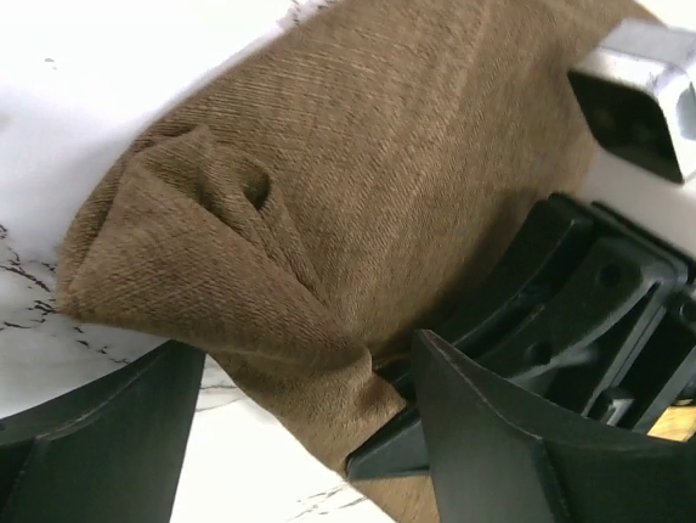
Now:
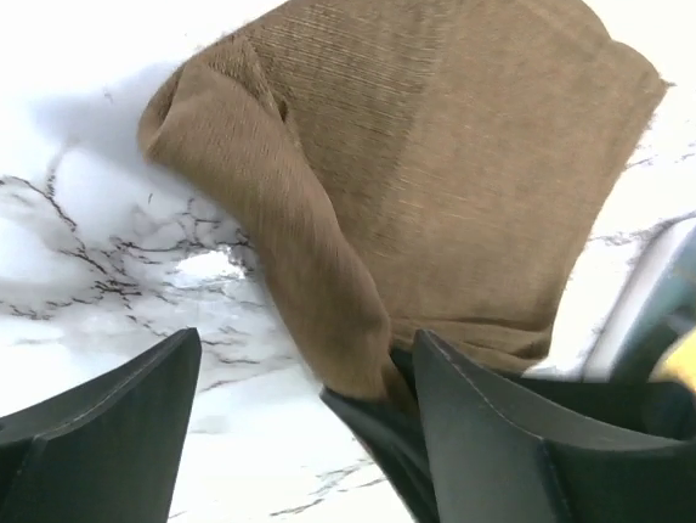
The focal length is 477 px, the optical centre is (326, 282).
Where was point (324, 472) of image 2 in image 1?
[305, 496]
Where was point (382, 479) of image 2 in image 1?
[363, 498]
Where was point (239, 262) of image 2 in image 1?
hidden
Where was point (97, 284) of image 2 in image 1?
[38, 304]
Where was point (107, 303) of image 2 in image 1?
[51, 327]
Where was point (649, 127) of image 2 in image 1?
hidden
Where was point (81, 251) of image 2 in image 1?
[15, 263]
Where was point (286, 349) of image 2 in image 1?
hidden
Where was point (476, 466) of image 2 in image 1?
on the gripper
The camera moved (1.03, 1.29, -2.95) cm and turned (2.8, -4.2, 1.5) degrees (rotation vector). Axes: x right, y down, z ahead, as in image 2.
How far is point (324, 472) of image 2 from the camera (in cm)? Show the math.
In image 1: (305, 496)
Lens distortion: small
Corrected for the turn = (305, 496) rotated by (-2.8, 4.2, -1.5) degrees = (346, 525)
Disparity in y = 525 - 472 = 53 px
Pixels from centre = 525 - 282 = 243 px
Depth = (focal length * move down - pixels from centre * move ahead) / disparity = (477 * 1.29 - 243 * (-2.95)) / 53 = (615.33 - (-716.85)) / 53 = 1332.18 / 53 = 25.1 cm
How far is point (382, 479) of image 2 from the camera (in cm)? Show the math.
In image 1: (363, 498)
Lens distortion: small
Corrected for the turn = (363, 498) rotated by (-2.8, 4.2, -1.5) degrees = (406, 527)
Disparity in y = 527 - 479 = 48 px
Pixels from centre = 527 - 282 = 245 px
Depth = (focal length * move down - pixels from centre * move ahead) / disparity = (477 * 1.29 - 245 * (-2.95)) / 48 = (615.33 - (-722.75)) / 48 = 1338.08 / 48 = 27.9 cm
